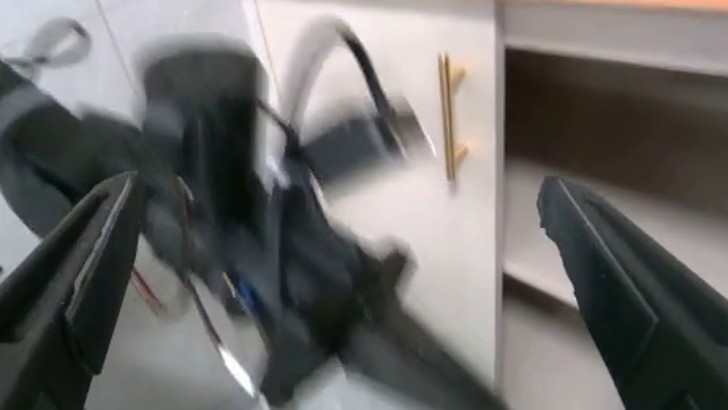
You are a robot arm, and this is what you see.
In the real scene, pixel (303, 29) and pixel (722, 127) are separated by 641 mm, point to point.
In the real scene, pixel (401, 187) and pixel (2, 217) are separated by 546 mm, point to point.
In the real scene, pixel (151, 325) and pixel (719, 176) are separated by 899 mm, point to point.
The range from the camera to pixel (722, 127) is 835 mm.
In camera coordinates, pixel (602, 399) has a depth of 816 mm.
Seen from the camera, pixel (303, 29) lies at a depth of 651 mm.
